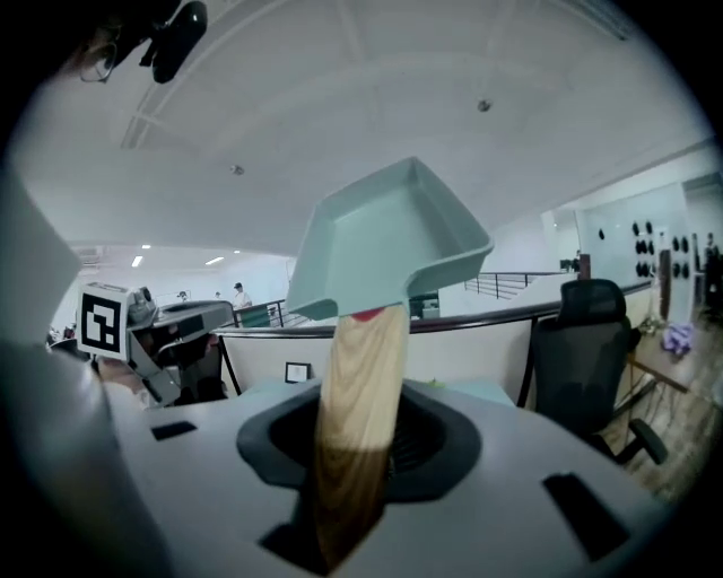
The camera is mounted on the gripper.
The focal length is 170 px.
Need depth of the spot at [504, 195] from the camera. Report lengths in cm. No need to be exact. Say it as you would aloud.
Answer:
Three hundred nine centimetres.
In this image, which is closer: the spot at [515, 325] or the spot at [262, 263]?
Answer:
The spot at [515, 325].
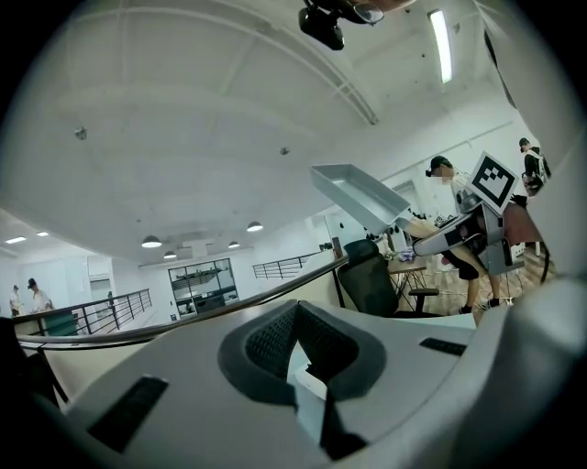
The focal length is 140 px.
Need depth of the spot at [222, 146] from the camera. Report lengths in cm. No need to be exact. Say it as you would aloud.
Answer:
Two hundred forty-three centimetres.
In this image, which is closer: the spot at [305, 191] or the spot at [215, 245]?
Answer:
The spot at [305, 191].
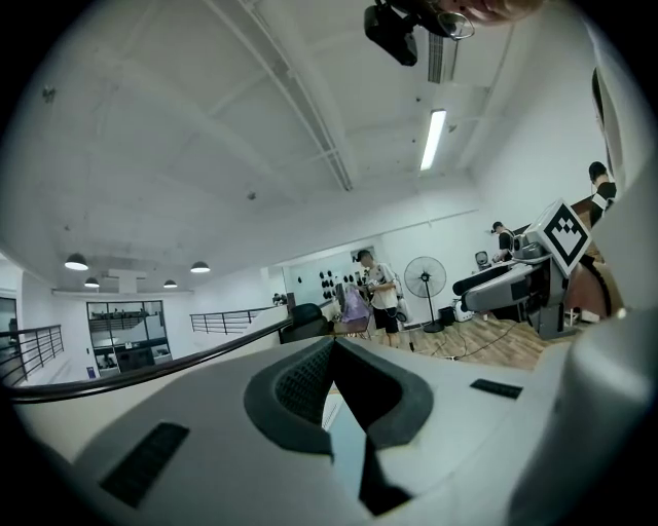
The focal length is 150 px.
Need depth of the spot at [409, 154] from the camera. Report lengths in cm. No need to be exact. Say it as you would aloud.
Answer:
Two hundred fifty-nine centimetres.
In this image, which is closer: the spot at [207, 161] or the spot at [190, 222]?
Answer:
The spot at [207, 161].
